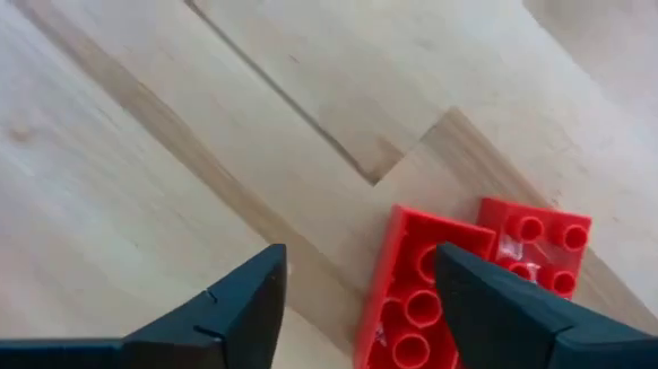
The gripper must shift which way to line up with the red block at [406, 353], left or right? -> right
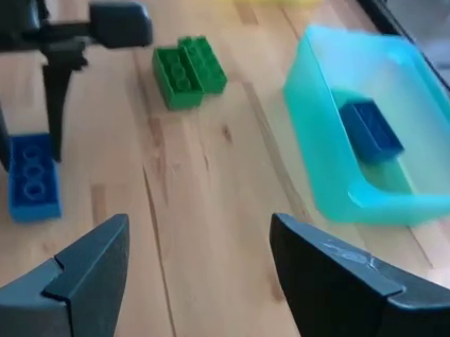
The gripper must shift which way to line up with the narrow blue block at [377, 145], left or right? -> right
